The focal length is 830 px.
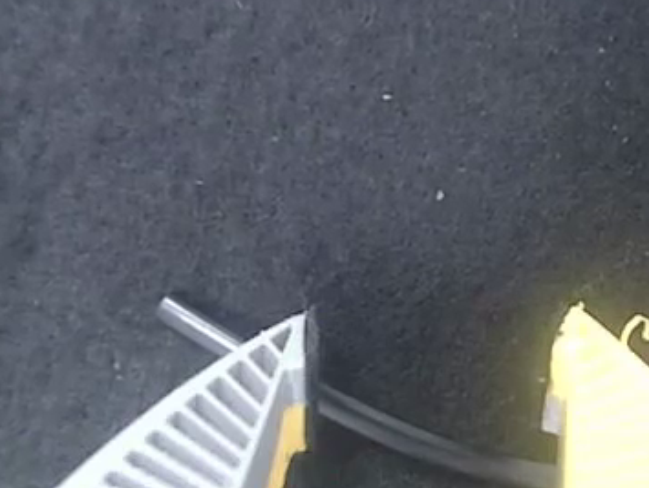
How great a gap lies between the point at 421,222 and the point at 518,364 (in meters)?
0.03

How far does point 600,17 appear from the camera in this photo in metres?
0.14

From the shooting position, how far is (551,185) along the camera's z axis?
135mm

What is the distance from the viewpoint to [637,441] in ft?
0.31

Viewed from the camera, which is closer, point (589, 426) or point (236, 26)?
point (589, 426)

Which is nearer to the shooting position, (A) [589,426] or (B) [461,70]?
(A) [589,426]

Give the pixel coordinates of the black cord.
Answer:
[434,452]

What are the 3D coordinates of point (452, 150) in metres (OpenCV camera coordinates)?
(0.021, -0.015, 0.134)

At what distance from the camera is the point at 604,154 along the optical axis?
136mm

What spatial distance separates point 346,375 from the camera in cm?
13.4

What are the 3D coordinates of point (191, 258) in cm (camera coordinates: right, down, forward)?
(-2.1, 0.2, 13.1)

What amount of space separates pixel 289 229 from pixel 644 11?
7.0 centimetres

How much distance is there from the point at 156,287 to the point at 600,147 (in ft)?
0.25

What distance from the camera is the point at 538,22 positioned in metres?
0.13

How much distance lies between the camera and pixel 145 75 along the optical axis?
0.425 ft

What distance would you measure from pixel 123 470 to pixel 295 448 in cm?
2.6

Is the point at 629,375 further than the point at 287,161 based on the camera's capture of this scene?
No

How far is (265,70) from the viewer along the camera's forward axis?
0.13m
